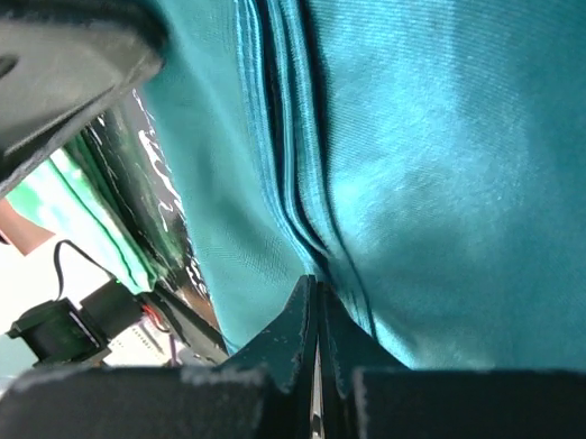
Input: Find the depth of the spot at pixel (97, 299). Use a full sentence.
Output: The camera is separated from the spot at pixel (97, 299) by 54.3 cm.
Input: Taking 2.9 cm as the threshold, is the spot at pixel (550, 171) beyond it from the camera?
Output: yes
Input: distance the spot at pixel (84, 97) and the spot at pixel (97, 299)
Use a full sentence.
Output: From the spot at pixel (84, 97) to the spot at pixel (97, 299) it is 47.3 cm.
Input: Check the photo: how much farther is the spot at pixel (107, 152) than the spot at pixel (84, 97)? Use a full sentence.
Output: The front-to-back separation from the spot at pixel (84, 97) back to the spot at pixel (107, 152) is 16.6 cm.
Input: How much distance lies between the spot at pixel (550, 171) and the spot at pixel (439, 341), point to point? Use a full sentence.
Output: A string stretched from the spot at pixel (550, 171) to the spot at pixel (439, 341) would measure 6.4 cm.
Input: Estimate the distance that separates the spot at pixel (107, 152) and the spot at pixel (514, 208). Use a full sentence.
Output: In the real scene, the spot at pixel (107, 152) and the spot at pixel (514, 208) are separated by 27.0 cm, point to point.
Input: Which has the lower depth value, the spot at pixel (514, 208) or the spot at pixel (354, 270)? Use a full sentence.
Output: When the spot at pixel (514, 208) and the spot at pixel (354, 270) are compared by distance to the camera, the closer is the spot at pixel (514, 208).
